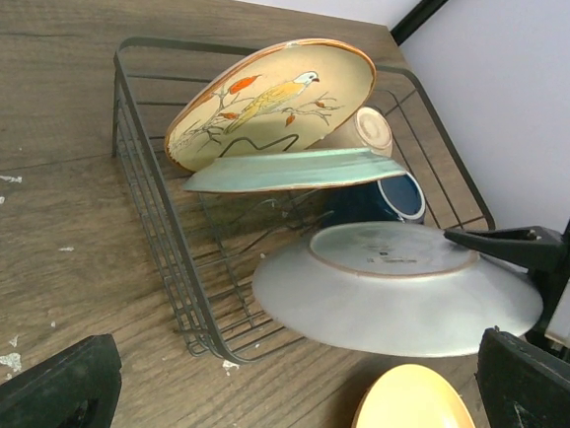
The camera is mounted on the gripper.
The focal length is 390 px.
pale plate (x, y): (400, 292)
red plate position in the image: not in frame
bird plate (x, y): (272, 105)
